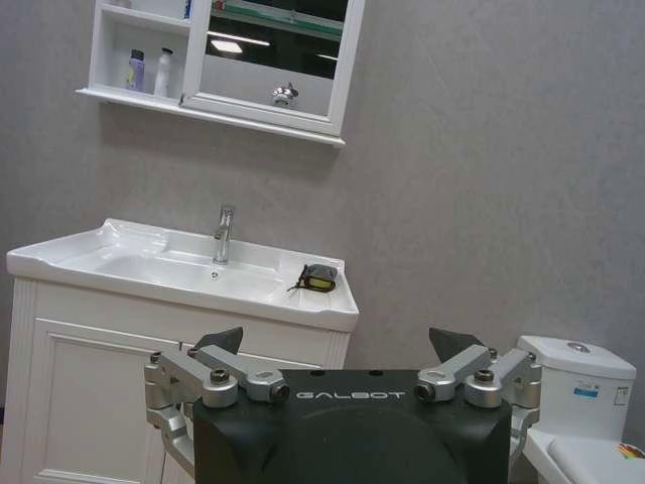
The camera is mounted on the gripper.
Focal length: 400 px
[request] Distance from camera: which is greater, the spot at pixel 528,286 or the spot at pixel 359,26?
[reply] spot at pixel 528,286
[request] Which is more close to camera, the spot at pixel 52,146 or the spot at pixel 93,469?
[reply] spot at pixel 93,469
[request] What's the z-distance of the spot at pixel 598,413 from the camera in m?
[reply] 1.26
